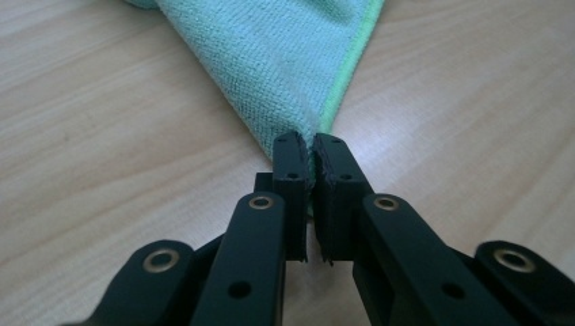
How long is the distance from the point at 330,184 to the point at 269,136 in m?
0.036

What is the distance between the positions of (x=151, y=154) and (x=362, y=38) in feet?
0.366

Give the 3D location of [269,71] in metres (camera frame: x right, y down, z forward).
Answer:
(-0.007, -0.033, 0.104)

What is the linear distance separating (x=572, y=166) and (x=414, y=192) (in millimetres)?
69

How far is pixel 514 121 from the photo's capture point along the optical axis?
0.129 m

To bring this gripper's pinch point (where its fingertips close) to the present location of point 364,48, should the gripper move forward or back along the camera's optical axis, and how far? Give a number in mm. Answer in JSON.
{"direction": "forward", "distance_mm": 31}

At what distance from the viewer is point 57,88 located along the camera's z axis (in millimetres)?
132

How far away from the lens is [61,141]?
120mm

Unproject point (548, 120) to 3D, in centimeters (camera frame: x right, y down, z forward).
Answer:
(11.6, -1.9, 13.0)

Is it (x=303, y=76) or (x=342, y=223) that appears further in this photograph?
(x=303, y=76)

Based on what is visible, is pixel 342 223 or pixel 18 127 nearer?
pixel 342 223

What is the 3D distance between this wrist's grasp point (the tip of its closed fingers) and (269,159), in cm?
1.8

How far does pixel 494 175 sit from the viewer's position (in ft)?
0.385

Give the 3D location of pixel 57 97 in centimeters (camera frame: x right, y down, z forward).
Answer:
(-10.3, -2.9, 13.0)

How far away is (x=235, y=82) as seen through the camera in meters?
0.105

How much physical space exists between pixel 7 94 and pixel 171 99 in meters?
0.073

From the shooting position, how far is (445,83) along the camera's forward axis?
138 millimetres

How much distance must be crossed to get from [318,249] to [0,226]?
0.113 m

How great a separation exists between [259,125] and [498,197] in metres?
0.096

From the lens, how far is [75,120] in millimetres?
125

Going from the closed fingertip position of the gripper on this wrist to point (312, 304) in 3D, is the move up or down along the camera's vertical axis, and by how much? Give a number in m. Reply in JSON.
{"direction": "down", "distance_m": 0.044}

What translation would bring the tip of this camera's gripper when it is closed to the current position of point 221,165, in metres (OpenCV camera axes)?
(-0.036, -0.001, 0.005)

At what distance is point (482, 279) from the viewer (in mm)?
58

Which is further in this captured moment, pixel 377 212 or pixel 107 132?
pixel 107 132

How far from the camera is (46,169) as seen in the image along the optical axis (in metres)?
0.115
